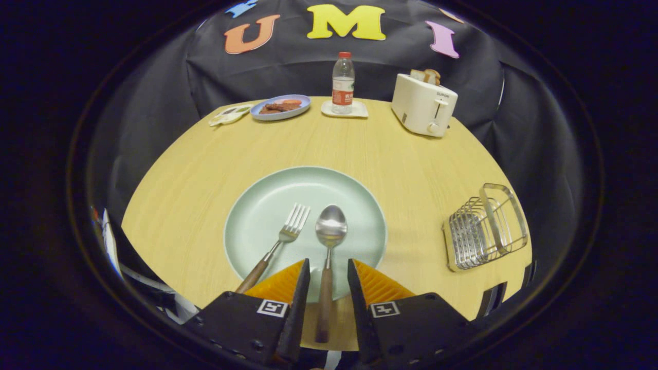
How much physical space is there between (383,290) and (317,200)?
16.1 cm

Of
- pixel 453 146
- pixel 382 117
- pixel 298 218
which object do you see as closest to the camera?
pixel 298 218

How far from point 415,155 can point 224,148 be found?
0.442 m

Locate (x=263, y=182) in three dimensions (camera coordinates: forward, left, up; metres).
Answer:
(0.222, 0.100, 0.010)

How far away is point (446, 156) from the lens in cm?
32.4

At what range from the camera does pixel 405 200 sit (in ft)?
0.784

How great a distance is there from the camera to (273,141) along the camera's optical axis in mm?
339

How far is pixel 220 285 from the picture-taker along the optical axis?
13.5 cm

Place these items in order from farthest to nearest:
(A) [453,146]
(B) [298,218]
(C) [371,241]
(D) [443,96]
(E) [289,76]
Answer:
(E) [289,76]
(A) [453,146]
(D) [443,96]
(B) [298,218]
(C) [371,241]

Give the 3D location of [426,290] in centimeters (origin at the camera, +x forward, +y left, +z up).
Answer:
(14.2, -11.6, -14.7)

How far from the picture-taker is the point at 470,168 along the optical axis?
0.980ft

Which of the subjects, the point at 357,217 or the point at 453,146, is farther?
the point at 453,146

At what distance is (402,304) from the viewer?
0.200 ft

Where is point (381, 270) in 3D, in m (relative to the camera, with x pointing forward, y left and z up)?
(0.167, -0.056, -0.111)

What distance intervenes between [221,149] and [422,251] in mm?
462

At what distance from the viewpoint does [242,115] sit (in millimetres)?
452

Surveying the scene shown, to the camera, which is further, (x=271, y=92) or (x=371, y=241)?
(x=271, y=92)

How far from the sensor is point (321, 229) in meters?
0.191

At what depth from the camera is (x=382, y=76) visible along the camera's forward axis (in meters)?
0.535

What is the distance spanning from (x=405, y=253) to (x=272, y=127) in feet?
1.414

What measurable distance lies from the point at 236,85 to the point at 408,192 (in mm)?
935

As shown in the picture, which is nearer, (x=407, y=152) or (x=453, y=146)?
(x=407, y=152)

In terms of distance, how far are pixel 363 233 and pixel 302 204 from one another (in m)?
0.091
